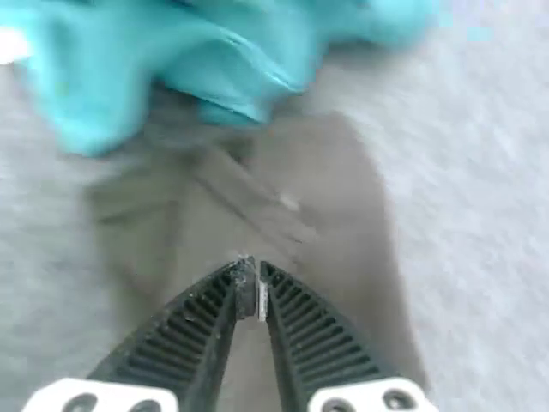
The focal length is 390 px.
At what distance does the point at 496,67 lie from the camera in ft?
0.851

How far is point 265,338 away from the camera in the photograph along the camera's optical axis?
8.59 inches

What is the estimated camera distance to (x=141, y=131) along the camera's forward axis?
0.199m

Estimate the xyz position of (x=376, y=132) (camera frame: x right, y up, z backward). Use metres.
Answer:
(0.057, 0.045, -0.235)

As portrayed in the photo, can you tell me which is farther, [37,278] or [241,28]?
[37,278]

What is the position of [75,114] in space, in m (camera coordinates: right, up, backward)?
(-0.095, 0.042, -0.178)

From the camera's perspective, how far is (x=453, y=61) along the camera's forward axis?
249 millimetres

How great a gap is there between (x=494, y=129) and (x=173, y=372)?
259 mm

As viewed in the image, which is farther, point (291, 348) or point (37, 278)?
point (37, 278)

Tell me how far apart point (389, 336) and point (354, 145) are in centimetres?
12.2

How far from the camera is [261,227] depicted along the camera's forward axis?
218mm

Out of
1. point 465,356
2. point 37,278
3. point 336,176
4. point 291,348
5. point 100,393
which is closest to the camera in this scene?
point 100,393

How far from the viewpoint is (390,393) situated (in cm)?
7.5

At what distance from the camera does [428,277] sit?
25.1cm

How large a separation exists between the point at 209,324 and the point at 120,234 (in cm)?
11.7

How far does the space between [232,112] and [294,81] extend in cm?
3.8

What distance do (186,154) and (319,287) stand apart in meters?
0.108

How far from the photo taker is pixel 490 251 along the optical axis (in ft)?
0.867

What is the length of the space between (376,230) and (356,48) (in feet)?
0.359

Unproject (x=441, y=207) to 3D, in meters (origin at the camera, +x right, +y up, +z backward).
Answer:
(0.103, -0.001, -0.251)

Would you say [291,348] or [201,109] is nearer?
[291,348]

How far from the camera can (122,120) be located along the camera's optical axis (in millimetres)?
177

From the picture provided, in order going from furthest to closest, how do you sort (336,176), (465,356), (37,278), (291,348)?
(465,356) → (336,176) → (37,278) → (291,348)
